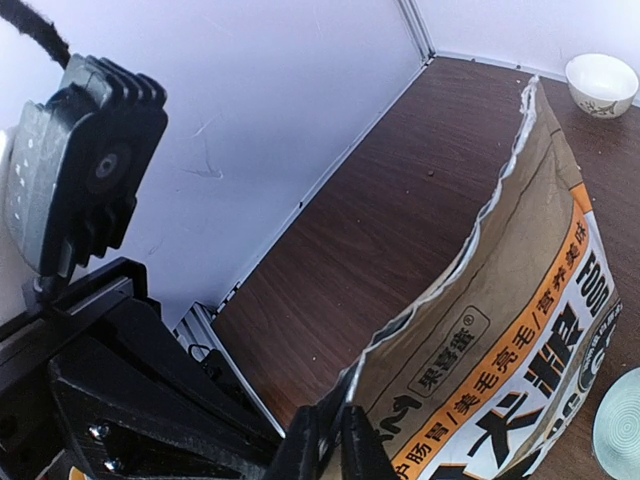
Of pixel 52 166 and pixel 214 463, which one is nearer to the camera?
pixel 52 166

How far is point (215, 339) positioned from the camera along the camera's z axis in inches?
21.24

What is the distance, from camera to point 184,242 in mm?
541

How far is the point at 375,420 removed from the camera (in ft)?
0.366

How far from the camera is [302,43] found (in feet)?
1.668

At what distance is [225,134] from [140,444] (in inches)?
19.06

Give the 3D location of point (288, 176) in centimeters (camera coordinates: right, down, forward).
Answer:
(-6.7, -11.3, 61.5)

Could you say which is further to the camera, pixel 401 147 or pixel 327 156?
pixel 327 156

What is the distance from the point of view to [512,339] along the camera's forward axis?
11.8cm

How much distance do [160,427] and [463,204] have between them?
44.5cm

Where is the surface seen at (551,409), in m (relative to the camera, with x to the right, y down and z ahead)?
(0.123, 0.093, 0.140)

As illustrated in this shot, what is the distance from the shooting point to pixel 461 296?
111mm

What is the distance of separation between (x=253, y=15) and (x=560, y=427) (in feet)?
1.987

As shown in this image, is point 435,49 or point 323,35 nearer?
point 323,35

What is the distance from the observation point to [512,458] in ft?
0.440

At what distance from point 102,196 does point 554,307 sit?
6.62 inches

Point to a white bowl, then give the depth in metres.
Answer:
[602,83], 0.368 metres

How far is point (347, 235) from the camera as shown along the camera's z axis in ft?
1.684
